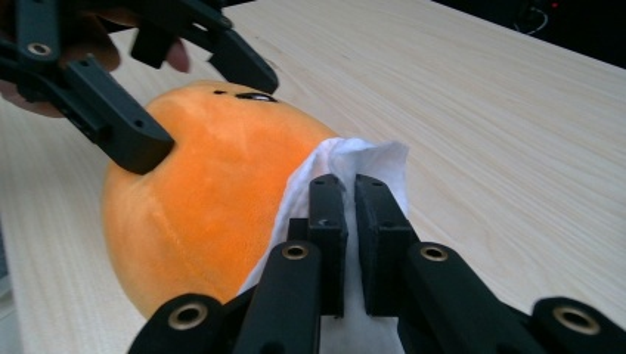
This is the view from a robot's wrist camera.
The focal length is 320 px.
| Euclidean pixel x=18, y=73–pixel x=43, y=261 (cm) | 14 |
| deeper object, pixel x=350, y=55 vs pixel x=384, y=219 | pixel x=350, y=55 |
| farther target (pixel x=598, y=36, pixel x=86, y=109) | pixel x=598, y=36 |
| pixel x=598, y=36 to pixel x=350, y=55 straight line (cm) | 161 |
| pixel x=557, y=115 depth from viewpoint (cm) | 31 |
